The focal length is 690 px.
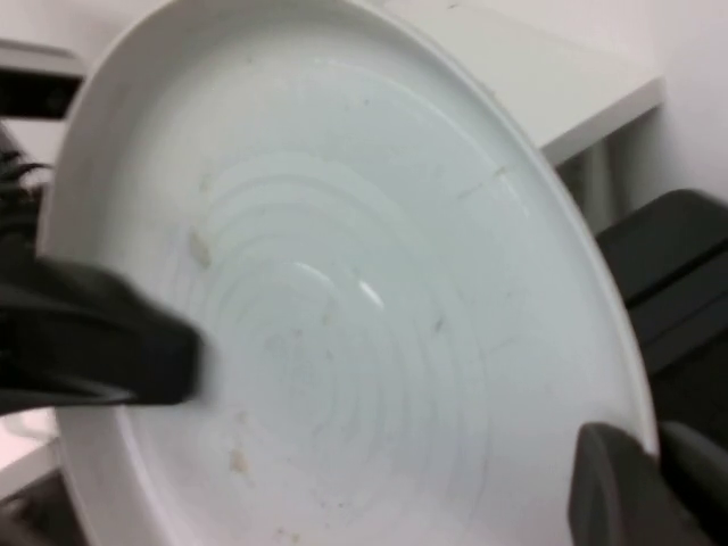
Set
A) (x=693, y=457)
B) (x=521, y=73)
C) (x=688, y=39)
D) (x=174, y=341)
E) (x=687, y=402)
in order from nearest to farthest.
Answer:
(x=693, y=457)
(x=174, y=341)
(x=687, y=402)
(x=688, y=39)
(x=521, y=73)

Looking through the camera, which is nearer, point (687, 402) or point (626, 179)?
point (687, 402)

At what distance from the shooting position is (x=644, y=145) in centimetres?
83.5

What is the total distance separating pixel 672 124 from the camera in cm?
77.0

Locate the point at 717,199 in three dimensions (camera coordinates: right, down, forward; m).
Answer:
(0.374, -0.093, 0.732)

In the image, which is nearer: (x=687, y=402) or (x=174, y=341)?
(x=174, y=341)

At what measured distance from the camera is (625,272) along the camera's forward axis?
702 mm

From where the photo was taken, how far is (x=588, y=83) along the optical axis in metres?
0.82

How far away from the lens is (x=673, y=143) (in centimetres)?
78.5

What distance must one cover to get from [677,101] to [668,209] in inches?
4.60

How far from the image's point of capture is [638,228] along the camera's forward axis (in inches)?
29.15

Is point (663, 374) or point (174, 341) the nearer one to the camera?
point (174, 341)

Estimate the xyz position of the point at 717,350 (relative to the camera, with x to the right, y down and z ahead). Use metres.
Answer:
(0.305, 0.054, 0.598)

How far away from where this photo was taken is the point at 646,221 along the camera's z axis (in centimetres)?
74.3

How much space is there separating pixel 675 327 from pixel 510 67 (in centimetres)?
43.4

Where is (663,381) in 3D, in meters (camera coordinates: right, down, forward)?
(0.258, 0.080, 0.595)

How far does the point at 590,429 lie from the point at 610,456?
0.01 m

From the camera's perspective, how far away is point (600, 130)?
804 millimetres

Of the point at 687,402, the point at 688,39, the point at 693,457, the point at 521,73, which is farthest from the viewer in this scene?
the point at 521,73

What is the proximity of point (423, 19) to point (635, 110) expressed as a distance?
423 millimetres

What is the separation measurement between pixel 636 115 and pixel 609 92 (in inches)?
1.74

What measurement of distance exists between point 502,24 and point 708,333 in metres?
0.57

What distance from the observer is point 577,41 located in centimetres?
86.6
